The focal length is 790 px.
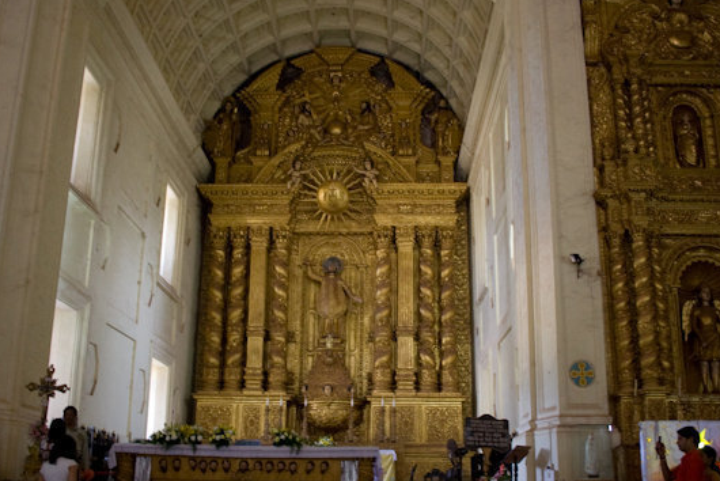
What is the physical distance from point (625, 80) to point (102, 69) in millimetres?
9911

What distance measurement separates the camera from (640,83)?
13.6 metres

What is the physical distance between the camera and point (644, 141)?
13.2 meters

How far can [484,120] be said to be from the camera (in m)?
19.7

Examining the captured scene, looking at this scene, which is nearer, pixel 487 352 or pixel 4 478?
pixel 4 478

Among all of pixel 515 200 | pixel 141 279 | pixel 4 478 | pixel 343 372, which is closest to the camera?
pixel 4 478

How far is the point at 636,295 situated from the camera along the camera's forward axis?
12.3 meters

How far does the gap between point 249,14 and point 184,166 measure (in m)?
4.53

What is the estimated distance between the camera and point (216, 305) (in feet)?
71.7

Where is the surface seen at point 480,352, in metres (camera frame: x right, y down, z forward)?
(3.16, 2.95, 20.76)

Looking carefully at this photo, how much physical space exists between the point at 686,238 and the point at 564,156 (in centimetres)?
255

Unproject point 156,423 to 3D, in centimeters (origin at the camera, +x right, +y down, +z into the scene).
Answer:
(-515, 464, 1991)

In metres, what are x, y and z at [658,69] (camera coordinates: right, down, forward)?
(5.21, -2.98, 13.94)

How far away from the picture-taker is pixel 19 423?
37.4ft

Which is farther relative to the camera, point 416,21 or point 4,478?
point 416,21

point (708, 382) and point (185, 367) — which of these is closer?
point (708, 382)

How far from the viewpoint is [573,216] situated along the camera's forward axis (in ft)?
39.8

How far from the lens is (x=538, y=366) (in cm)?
1211

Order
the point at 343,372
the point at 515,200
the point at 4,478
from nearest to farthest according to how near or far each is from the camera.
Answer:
the point at 4,478 → the point at 515,200 → the point at 343,372

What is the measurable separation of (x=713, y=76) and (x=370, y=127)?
11.1 metres

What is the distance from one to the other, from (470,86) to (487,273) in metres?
5.04

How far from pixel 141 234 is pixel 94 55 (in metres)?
4.53

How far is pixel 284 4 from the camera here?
2180cm
